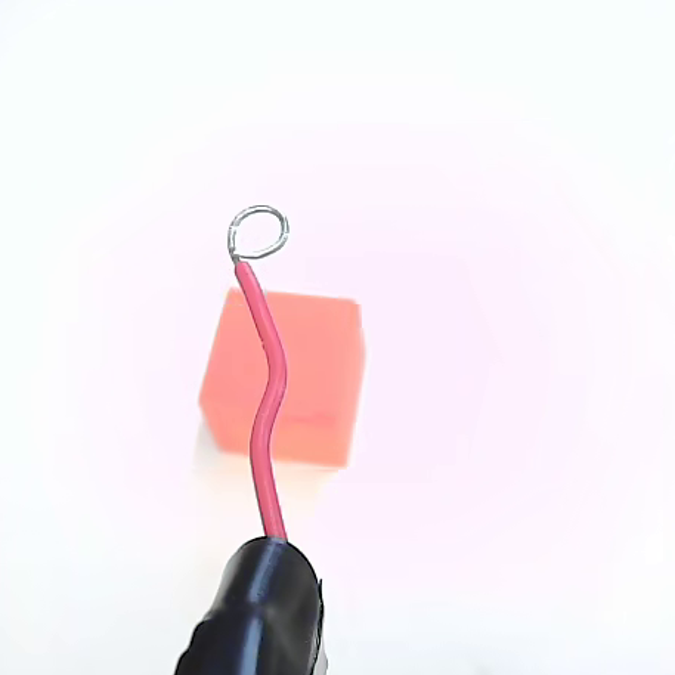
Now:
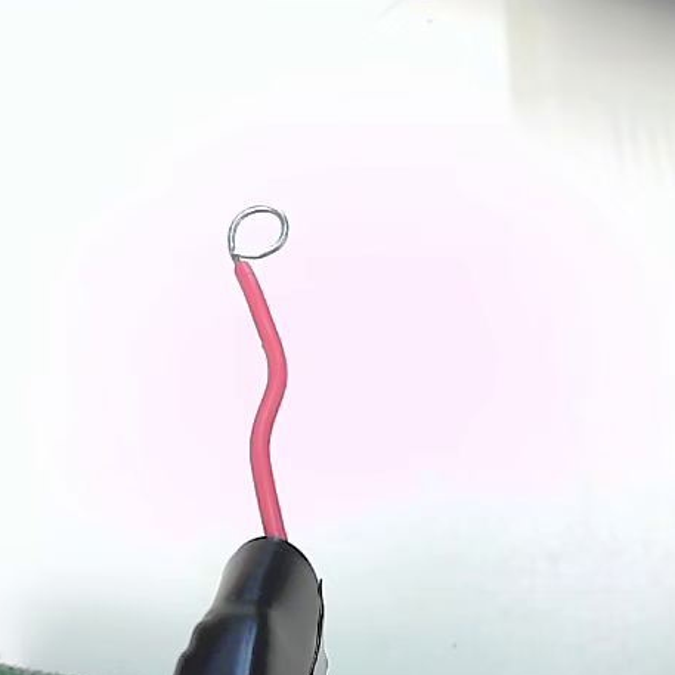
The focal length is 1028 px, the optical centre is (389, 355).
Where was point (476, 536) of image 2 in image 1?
out of view
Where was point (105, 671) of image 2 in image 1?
out of view
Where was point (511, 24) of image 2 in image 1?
out of view
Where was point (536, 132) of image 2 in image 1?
out of view
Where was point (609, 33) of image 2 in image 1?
out of view
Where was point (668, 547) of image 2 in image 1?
out of view
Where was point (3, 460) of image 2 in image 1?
out of view
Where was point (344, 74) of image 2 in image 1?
out of view
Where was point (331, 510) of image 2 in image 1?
out of view
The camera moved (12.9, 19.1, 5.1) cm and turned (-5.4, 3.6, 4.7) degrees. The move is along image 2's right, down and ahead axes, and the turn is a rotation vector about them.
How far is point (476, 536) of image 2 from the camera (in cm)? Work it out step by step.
Same point in image 1: out of view, so can't triangulate
Estimated depth ≈ 24.0 cm
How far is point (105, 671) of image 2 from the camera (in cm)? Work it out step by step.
Same point in image 1: out of view, so can't triangulate
Estimated depth ≈ 22.5 cm
